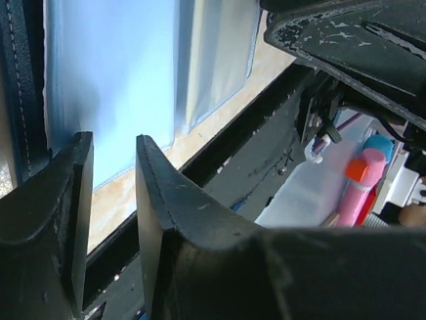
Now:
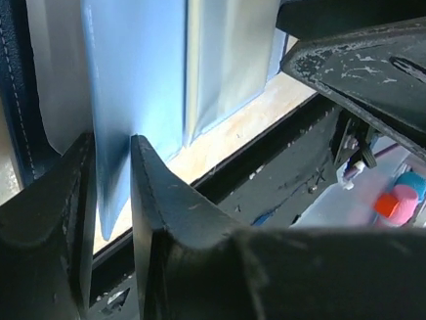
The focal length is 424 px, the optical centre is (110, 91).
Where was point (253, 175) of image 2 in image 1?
[221, 169]
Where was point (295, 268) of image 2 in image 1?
on the gripper
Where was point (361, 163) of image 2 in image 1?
[327, 137]
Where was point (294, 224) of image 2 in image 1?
[268, 206]
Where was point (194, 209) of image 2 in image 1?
on the gripper
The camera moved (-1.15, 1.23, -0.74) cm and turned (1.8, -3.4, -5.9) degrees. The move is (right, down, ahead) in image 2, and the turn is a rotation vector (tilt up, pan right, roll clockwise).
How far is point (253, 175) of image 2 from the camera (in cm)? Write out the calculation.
In image 1: (221, 169)
Lens distortion: small
With the camera's turn undone = (221, 169) rotated by (-1.8, 3.4, 5.9) degrees = (240, 197)
Shift in y = 197 - 175 = 22 px
Pixels from centre = 197 - 91 = 106 px
Depth = (focal length * move down - pixels from centre * move ahead) / shift = (424 * 1.23 - 106 * (-0.74)) / 22 = (521.52 - (-78.44)) / 22 = 599.96 / 22 = 27.3 cm
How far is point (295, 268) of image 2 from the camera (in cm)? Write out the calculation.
In image 1: it moves with the camera, so can't triangulate
Depth by eye: about 3.1 cm
